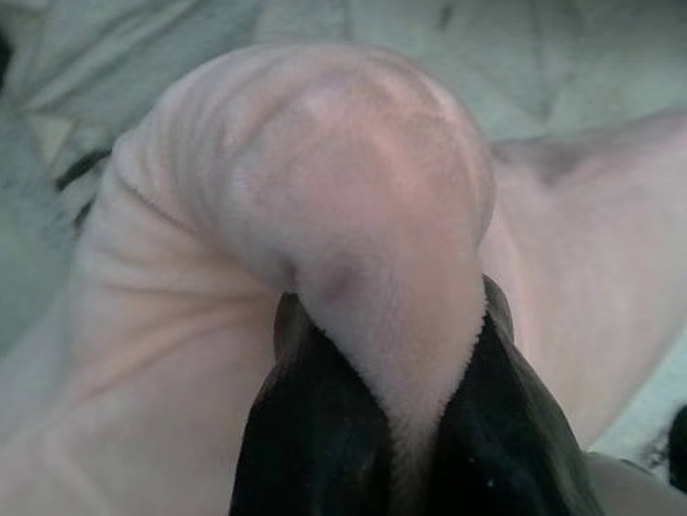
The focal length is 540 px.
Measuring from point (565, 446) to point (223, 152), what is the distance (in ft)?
0.196

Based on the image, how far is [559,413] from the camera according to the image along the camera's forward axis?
0.059 m

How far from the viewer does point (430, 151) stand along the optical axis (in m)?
0.062

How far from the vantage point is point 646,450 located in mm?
630

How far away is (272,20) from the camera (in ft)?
2.417

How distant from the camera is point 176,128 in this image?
10.5cm

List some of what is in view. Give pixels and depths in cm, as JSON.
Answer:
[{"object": "pink pillow", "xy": [358, 214], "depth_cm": 5.9}]

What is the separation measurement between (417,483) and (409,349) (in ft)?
0.050

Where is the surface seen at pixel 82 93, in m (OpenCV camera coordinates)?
(-0.367, -0.232, 0.741)

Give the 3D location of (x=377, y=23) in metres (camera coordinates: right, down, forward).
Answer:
(0.047, -0.327, 0.733)

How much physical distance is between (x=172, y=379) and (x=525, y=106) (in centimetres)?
68.3

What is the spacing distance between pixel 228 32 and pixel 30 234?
39.3 centimetres

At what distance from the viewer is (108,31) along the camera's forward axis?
75.2cm

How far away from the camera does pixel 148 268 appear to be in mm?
120

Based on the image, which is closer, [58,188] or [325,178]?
[325,178]

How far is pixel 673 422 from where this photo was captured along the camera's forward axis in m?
0.631

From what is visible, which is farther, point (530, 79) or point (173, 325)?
point (530, 79)

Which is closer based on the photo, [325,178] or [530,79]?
[325,178]
